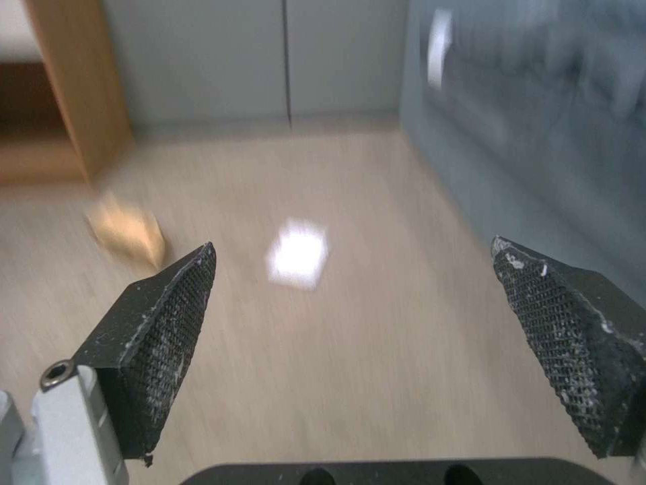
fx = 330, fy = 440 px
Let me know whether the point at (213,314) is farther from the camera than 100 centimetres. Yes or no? No.
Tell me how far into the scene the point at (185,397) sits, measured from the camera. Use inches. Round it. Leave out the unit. 14
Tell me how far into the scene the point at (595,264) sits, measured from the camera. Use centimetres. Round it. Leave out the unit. 28
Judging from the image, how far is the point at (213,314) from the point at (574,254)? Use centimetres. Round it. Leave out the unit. 40
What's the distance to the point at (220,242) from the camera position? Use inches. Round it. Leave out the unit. 21
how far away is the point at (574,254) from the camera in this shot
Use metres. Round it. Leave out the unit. 0.30
